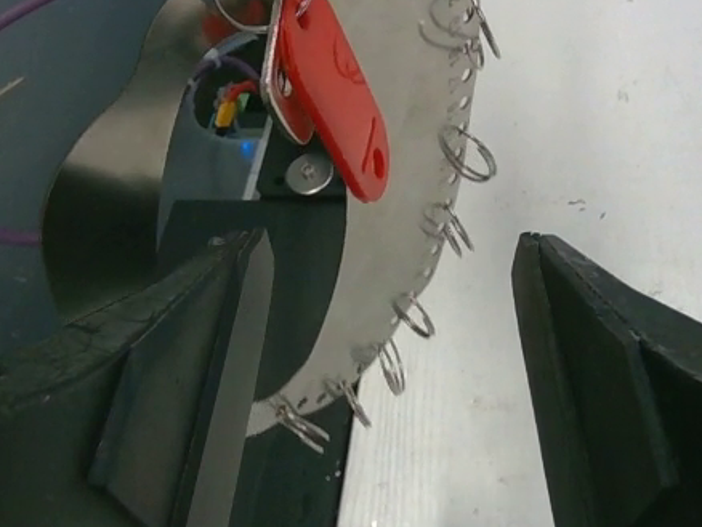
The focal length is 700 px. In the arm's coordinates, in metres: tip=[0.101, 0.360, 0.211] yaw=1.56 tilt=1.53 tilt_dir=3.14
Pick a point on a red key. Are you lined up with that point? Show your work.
Red key: pixel (308, 37)
Where the gripper would land if lowered vertically: (477, 482)
Gap right in the image ~ -0.005 m
Gap up in the image ~ 0.014 m
Image right, in the arm's axes = (cos(yaw), sin(yaw)) = (cos(1.56), sin(1.56)) = (0.011, 1.000)
Image up, in the arm's axes = (-sin(yaw), cos(yaw)) = (-1.000, 0.011)
Move = gap right * image right + gap up * image up = -0.005 * (0.011, 1.000) + 0.014 * (-1.000, 0.011) = (-0.014, -0.005) m
Goal = tip + move = (0.101, 0.360) + (-0.014, -0.005) = (0.087, 0.355) m
Distance to move = sqrt((-0.014)**2 + (-0.005)**2) = 0.015 m
Lined up (within 0.02 m)? 0.015 < 0.02, so yes
